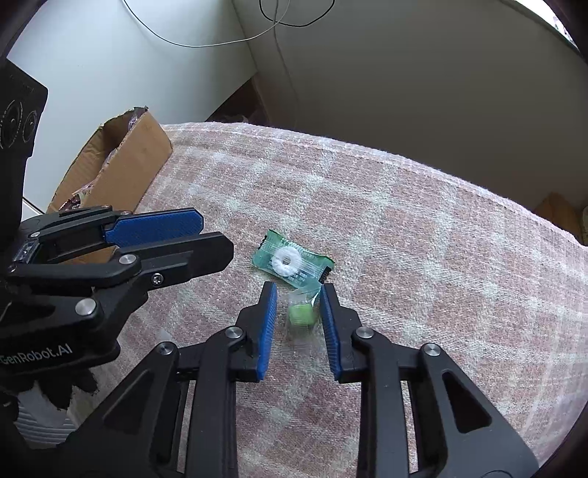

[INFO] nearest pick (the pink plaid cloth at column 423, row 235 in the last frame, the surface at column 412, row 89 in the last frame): The pink plaid cloth at column 423, row 235 in the last frame
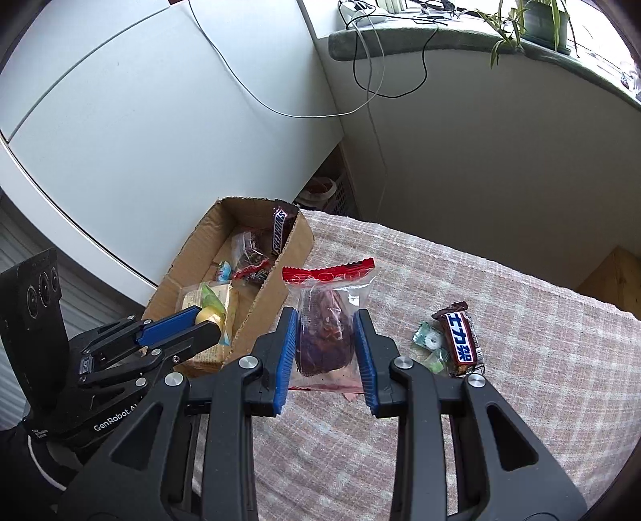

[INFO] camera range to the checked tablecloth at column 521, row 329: 19.1 cm
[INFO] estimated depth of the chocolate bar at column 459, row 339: 19.6 cm
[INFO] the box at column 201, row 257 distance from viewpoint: 35.3 cm
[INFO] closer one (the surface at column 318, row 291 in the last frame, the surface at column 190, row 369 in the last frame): The surface at column 318, row 291 in the last frame
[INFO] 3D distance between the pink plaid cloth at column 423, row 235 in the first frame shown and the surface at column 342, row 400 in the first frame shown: 11.1 cm
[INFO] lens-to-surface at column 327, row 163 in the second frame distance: 74.6 cm
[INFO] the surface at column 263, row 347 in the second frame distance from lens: 8.8 cm
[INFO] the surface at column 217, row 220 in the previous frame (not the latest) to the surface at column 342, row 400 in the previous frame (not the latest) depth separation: 6.7 cm
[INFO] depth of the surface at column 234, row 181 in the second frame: 43.1 cm
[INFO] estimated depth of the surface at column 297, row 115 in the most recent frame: 50.5 cm
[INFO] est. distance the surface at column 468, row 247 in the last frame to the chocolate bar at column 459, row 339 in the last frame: 65.2 cm
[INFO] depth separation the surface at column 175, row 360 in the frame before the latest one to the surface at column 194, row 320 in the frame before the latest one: 7.2 cm
